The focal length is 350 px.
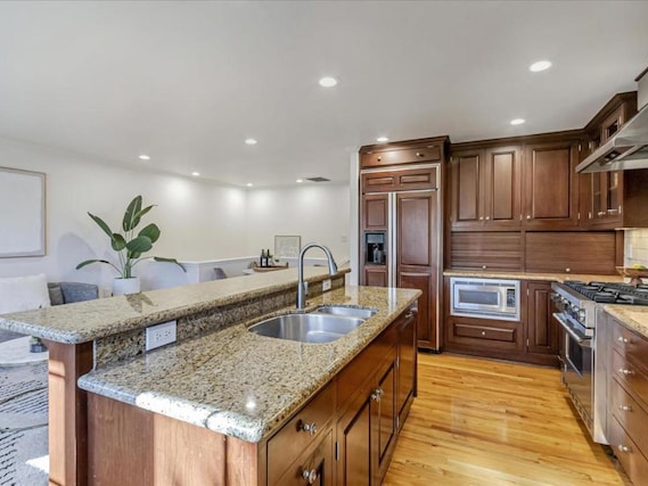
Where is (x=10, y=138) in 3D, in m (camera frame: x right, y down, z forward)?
(-3.61, -1.21, 4.09)

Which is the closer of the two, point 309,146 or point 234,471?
point 234,471

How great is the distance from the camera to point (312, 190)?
732cm

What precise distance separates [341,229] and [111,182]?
402cm

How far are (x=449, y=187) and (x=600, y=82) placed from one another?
5.70 feet

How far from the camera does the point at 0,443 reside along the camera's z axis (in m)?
2.24

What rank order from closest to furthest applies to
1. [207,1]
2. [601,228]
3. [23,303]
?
[207,1] < [601,228] < [23,303]

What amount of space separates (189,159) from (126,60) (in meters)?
2.95

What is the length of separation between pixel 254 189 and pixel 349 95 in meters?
5.58

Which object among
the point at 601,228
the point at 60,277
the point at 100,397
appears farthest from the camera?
the point at 60,277

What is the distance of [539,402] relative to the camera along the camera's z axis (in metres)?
2.71

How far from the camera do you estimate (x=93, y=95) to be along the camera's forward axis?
276cm

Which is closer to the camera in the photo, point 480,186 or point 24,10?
point 24,10

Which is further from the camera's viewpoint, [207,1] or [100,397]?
[207,1]

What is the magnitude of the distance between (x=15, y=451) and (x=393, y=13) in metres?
3.32

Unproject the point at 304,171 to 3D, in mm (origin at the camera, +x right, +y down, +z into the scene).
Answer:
(-322, -1220, 5897)

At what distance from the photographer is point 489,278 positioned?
3591 millimetres

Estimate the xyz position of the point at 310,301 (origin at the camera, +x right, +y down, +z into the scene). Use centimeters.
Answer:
(-9, 38, 229)

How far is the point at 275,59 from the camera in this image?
218 cm

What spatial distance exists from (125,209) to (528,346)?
572 centimetres

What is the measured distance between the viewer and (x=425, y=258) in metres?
3.85

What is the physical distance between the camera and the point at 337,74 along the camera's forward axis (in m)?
2.35

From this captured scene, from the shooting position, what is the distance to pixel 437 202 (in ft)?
12.4
